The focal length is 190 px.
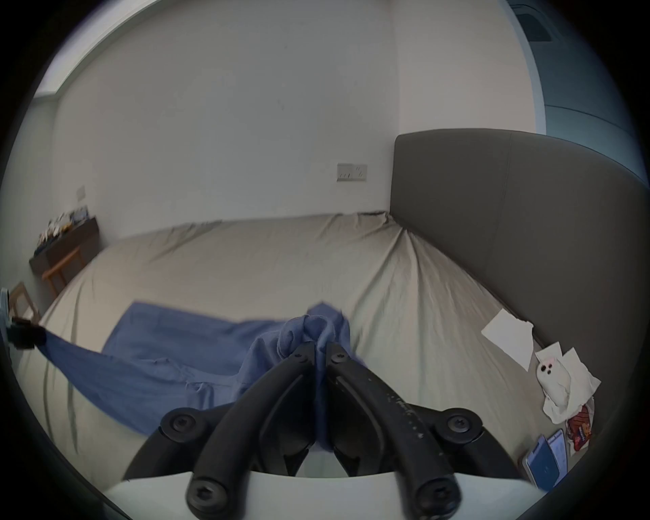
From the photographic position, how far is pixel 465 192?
0.516 m

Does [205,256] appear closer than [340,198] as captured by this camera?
Yes

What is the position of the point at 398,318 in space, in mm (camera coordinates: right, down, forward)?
(168, 132, 407)

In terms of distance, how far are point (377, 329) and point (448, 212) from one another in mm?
542

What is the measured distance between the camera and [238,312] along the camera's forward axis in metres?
0.417

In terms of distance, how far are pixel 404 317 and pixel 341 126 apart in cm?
98.9

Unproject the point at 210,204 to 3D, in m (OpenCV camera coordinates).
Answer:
(-0.667, -0.324, 0.965)

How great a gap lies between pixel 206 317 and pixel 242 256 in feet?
1.019

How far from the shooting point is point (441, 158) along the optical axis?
1.956ft

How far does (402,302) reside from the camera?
0.451 meters

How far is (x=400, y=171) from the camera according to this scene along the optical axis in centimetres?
91.9

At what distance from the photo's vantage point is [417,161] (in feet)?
2.479

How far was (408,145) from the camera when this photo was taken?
2.631 ft

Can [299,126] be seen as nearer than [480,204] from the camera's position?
No

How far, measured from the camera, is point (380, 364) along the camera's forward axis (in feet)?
1.013

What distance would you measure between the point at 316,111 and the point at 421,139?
558 mm

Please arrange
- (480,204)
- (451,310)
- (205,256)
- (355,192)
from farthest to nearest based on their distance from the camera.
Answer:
1. (355,192)
2. (205,256)
3. (480,204)
4. (451,310)

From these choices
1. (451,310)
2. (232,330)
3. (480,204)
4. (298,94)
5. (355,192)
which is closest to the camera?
(232,330)

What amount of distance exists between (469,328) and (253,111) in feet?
4.124

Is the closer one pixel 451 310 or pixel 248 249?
pixel 451 310

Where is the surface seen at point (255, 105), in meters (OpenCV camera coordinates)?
(-0.366, -0.813, 0.750)

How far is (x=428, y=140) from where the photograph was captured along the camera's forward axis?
64.7 centimetres

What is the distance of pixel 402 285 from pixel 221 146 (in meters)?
1.079
